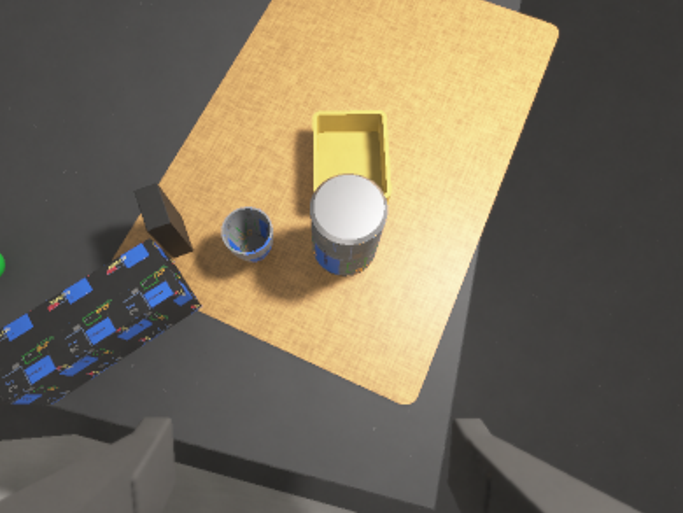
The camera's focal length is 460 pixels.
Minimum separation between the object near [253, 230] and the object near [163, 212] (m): 0.043
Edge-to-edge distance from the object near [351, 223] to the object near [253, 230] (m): 0.041
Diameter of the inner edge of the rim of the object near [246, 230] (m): 0.050
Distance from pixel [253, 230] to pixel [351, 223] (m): 0.151
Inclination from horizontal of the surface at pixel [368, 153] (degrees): 0
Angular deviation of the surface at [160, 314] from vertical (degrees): 1
